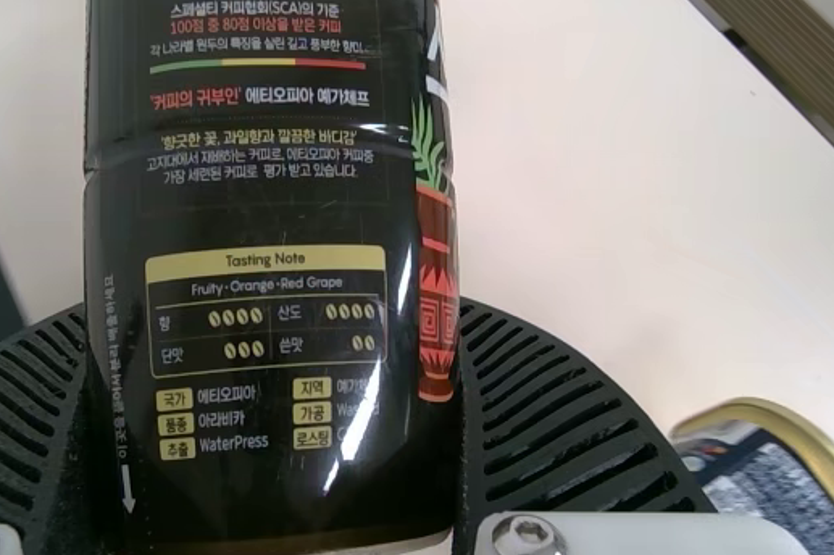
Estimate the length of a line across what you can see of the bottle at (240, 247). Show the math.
True span ~ 5.6 cm
Edges: (84, 252), (457, 242)
Span in the image = sqrt((457 - 84)**2 + (252 - 242)**2) = 373 px
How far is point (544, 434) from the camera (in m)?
0.08
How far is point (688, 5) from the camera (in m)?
0.28
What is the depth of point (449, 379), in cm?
9.5
